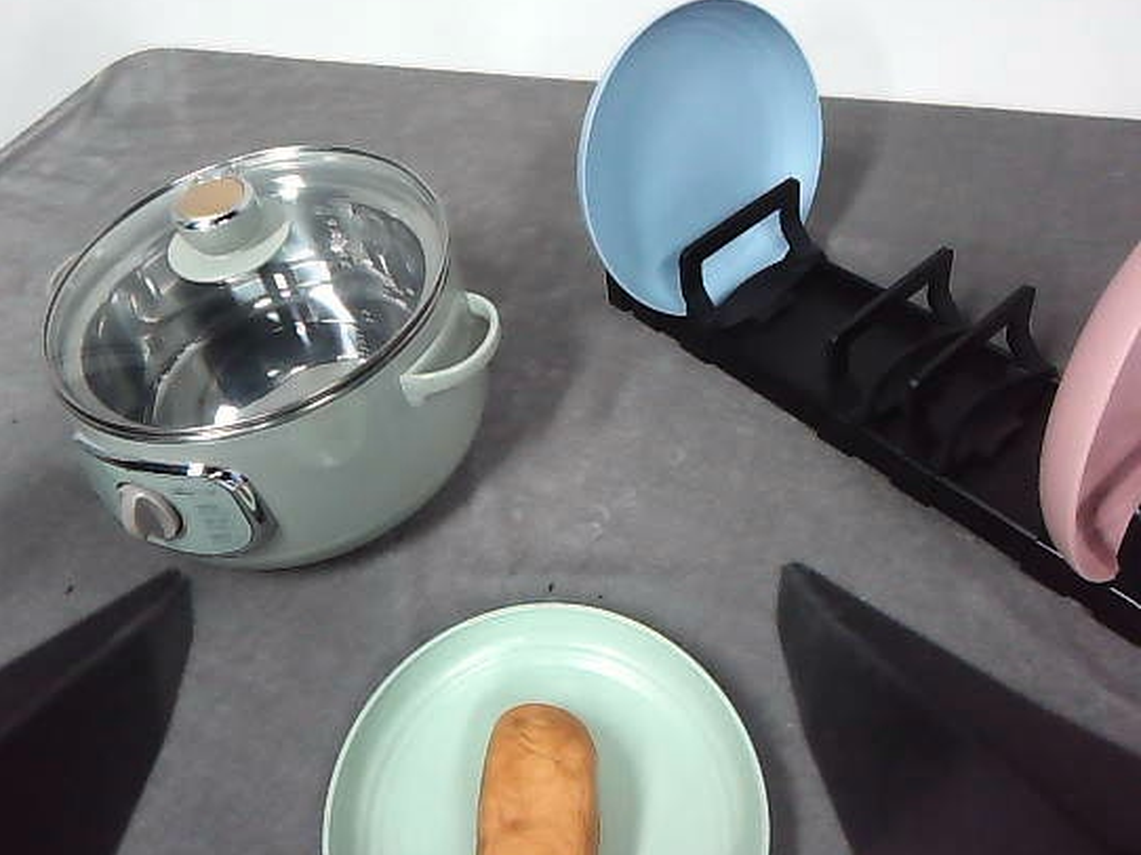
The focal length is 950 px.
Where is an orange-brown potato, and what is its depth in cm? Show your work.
Location: (539, 778)
Edges: (481, 790), (596, 790)
Apparent size = 596 - 481 = 115 px
Real size ≈ 5.0 cm
Depth = focal length × real size / apparent size = 950 × 5.0 / 115 = 41.3 cm
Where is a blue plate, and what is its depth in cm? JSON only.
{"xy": [704, 114], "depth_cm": 62.8}
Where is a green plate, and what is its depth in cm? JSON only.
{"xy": [681, 773], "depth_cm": 44.6}
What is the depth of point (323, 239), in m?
0.624
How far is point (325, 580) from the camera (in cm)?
56.6
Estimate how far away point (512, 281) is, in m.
0.731
